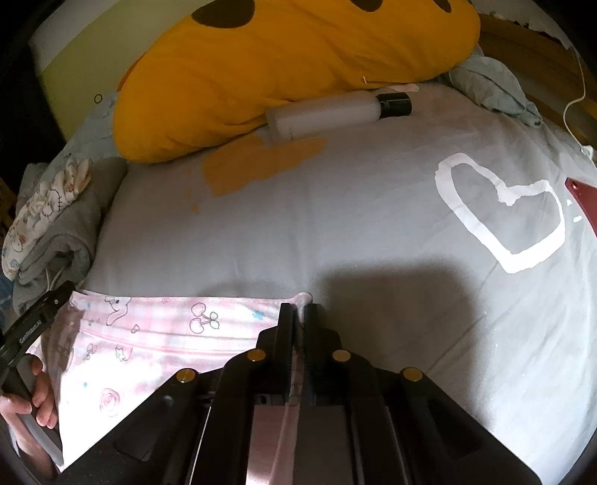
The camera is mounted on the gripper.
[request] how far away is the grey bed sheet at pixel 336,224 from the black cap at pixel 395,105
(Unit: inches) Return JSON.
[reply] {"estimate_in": 7.8}
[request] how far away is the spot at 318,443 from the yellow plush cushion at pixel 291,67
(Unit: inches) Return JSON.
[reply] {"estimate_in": 12.3}
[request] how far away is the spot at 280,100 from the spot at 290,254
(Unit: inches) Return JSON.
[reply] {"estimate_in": 7.7}
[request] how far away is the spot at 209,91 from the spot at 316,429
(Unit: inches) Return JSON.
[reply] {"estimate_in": 11.2}
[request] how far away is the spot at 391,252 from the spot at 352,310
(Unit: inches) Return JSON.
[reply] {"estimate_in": 1.6}
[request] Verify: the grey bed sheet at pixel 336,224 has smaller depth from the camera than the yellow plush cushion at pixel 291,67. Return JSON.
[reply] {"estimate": true}
